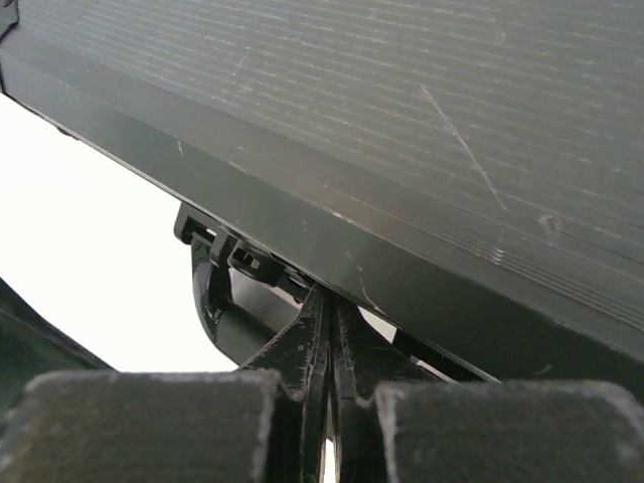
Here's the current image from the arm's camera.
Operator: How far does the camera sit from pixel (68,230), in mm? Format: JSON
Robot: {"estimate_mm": 317}
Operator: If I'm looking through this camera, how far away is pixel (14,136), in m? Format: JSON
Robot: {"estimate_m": 0.383}
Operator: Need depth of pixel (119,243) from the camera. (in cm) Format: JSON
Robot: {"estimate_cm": 28.9}
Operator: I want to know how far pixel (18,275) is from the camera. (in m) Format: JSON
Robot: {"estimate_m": 0.331}
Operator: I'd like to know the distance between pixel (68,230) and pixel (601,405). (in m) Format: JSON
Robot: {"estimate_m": 0.351}
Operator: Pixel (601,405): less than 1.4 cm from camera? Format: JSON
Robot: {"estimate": false}
